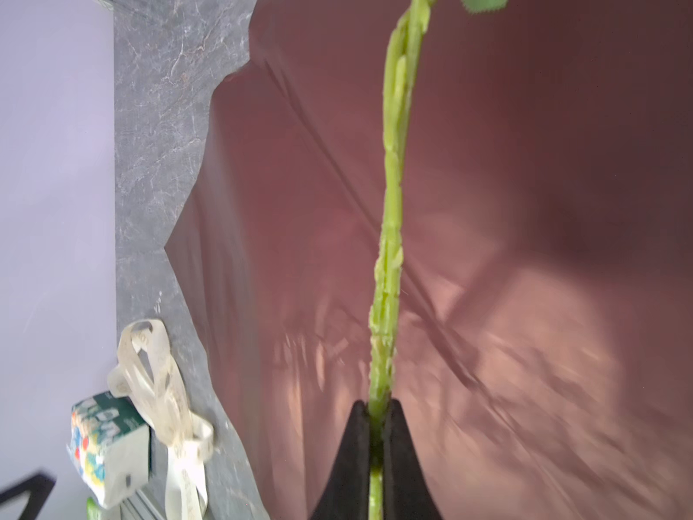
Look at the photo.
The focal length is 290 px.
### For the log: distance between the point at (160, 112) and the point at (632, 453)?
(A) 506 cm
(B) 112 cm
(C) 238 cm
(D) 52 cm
(D) 52 cm

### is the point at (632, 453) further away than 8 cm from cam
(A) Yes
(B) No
(A) Yes

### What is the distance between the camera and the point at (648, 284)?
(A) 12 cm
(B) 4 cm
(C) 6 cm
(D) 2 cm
(A) 12 cm

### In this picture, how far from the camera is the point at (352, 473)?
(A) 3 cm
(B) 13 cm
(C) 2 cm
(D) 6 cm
(D) 6 cm

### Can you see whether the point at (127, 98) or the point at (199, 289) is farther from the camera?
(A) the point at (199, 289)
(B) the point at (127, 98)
(B) the point at (127, 98)

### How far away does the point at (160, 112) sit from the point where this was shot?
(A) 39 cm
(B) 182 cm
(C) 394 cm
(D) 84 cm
(A) 39 cm

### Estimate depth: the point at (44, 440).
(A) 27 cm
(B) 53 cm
(B) 53 cm

